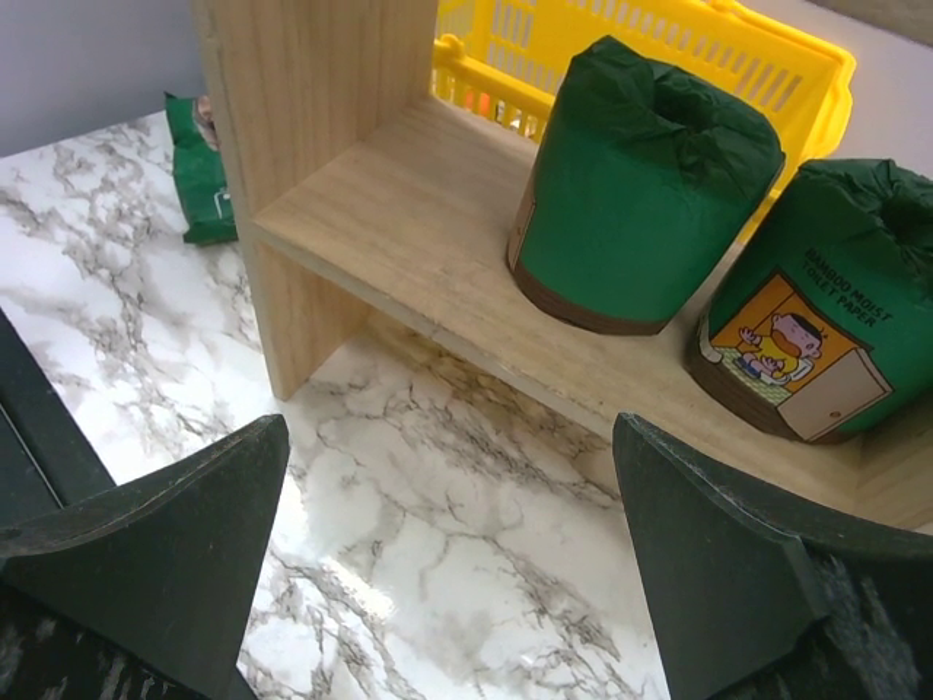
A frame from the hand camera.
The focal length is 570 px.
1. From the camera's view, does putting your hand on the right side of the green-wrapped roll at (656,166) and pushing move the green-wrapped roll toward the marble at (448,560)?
yes
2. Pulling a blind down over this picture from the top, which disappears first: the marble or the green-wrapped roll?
the green-wrapped roll
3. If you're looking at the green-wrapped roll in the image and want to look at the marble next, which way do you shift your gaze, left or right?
left
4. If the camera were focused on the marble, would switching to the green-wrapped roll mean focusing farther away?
no
